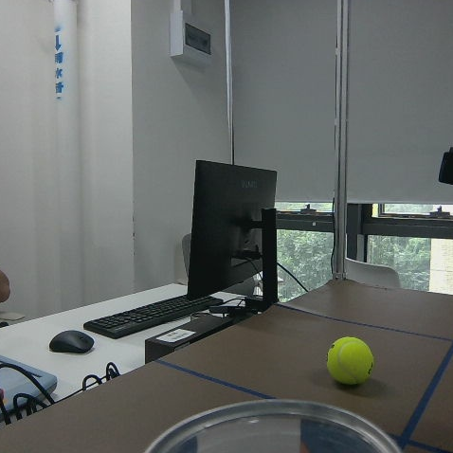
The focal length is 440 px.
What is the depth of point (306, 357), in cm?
74.8
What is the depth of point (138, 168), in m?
2.385
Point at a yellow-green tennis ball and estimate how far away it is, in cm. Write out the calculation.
Pixel: (348, 357)
Opposite edges: (350, 336), (350, 384)
Size in pixels = 384 - 336 = 48 px
True size ~ 6.7 cm
Depth = focal length * true size / size in pixels = 440 * 6.7 / 48 = 61.4 cm
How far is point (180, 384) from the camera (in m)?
0.644
